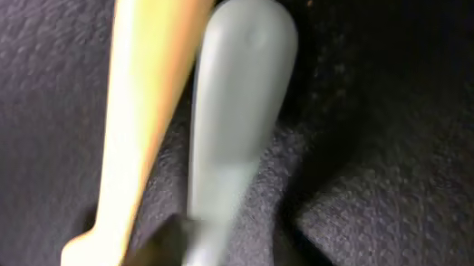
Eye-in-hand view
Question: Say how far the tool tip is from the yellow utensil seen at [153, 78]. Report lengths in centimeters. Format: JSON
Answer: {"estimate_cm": 5.3}

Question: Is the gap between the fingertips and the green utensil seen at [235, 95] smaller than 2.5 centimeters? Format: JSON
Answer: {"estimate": false}

